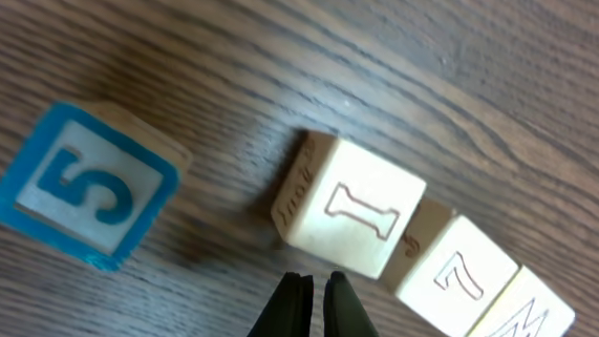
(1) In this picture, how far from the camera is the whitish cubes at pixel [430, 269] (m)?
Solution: roughly 0.094 metres
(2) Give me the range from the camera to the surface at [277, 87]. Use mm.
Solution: roughly 109 millimetres
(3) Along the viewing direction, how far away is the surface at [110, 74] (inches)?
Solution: roughly 3.9 inches
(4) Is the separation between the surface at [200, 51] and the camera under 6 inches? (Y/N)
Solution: Y
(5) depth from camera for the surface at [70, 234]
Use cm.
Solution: roughly 7.5 centimetres
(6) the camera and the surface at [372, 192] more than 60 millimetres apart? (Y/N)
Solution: Y
